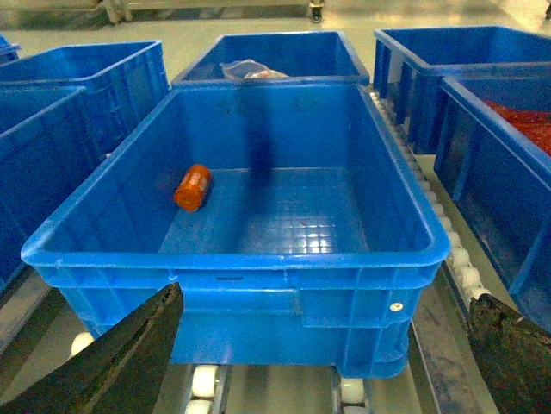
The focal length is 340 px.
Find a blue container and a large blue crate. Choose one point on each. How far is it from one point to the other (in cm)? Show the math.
Blue container: pixel (123, 77), depth ≈ 76.9 cm
Large blue crate: pixel (322, 53), depth ≈ 95.6 cm
Gap in the image plane ≈ 49.0 cm
Depth gap = 95.6 - 76.9 = 18.7 cm
Total distance = √(gap in the image plane² + depth gap²) = √(49.0² + 18.7²) = 52.4 cm
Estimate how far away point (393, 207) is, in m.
0.357
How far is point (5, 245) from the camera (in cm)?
45.3
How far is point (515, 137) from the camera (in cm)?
38.9
